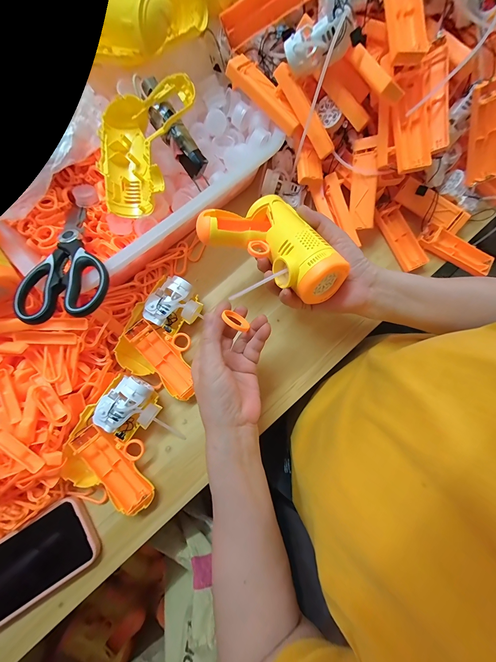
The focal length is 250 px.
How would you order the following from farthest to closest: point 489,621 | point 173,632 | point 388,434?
point 173,632 → point 388,434 → point 489,621

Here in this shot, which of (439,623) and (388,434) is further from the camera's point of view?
(388,434)

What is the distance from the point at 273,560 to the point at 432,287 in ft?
1.065

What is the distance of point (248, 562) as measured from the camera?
0.229m

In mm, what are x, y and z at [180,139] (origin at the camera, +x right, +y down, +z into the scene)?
(-81, -230, 305)

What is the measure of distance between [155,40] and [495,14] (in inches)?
14.30

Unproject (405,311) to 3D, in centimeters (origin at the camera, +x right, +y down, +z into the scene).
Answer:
(17.8, -2.2, 28.7)

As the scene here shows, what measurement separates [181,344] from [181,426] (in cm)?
11.0

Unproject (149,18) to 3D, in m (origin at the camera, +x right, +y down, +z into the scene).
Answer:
(-0.103, -0.326, 0.266)

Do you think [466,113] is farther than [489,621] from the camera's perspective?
Yes

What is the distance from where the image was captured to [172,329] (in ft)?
1.108

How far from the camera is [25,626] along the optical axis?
0.947ft

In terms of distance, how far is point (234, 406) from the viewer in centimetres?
24.3

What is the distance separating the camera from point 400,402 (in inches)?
8.68

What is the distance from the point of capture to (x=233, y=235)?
0.904 feet

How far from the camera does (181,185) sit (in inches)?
13.82

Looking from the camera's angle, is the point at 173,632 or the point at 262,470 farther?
the point at 173,632

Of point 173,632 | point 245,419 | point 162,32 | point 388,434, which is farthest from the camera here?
point 173,632

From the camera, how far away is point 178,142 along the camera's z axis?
306mm

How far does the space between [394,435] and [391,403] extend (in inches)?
1.20

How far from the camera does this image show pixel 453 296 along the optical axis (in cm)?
28.6

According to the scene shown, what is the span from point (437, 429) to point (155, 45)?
47.1cm

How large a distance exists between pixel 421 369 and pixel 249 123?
0.359m
